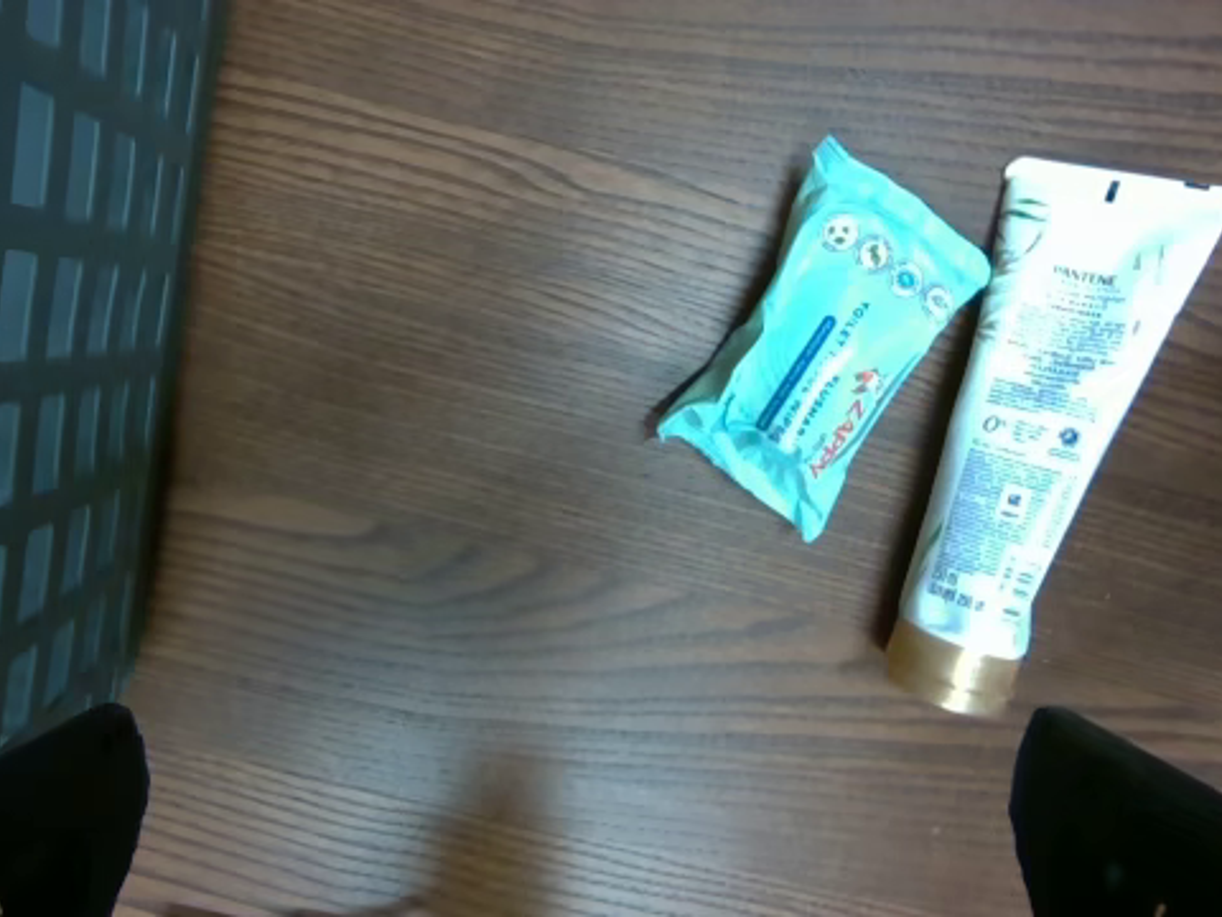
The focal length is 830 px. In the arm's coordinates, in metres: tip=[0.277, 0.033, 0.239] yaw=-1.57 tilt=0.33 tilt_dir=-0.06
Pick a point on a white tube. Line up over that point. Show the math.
White tube: pixel (1108, 233)
Spot straight below the gripper: (551, 465)
Offset right in the image ~ 0.215 m
Offset up in the image ~ 0.094 m
Image right, in the arm's axes = (cos(yaw), sin(yaw)) = (cos(-1.57), sin(-1.57)) = (0.001, -1.000)
Image up, in the arm's axes = (-sin(yaw), cos(yaw)) = (1.000, 0.001)
Move = offset right * image right + offset up * image up = 0.215 * (0.001, -1.000) + 0.094 * (1.000, 0.001) = (0.094, -0.215) m
Target = tip + move = (0.277, 0.033) + (0.094, -0.215) = (0.371, -0.182) m
Length of the move = sqrt(0.094**2 + (-0.215)**2) = 0.235 m
Lined up already (within 0.02 m)? 0.235 >= 0.02, so no
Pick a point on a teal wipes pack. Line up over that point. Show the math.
Teal wipes pack: pixel (882, 271)
Spot straight below the gripper: (551, 465)
Offset right in the image ~ 0.122 m
Offset up in the image ~ 0.077 m
Image right, in the arm's axes = (cos(yaw), sin(yaw)) = (cos(-1.57), sin(-1.57)) = (0.001, -1.000)
Image up, in the arm's axes = (-sin(yaw), cos(yaw)) = (1.000, 0.001)
Move = offset right * image right + offset up * image up = 0.122 * (0.001, -1.000) + 0.077 * (1.000, 0.001) = (0.077, -0.122) m
Target = tip + move = (0.277, 0.033) + (0.077, -0.122) = (0.354, -0.089) m
Length of the move = sqrt(0.077**2 + (-0.122)**2) = 0.144 m
Lined up already (within 0.02 m)? 0.144 >= 0.02, so no
